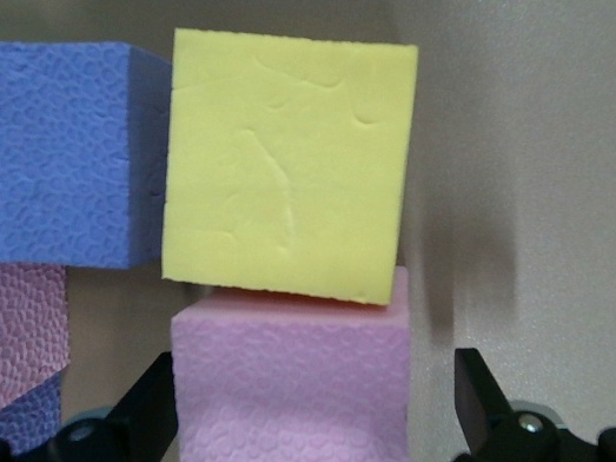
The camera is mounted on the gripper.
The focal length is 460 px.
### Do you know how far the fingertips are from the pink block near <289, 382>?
2.0 inches

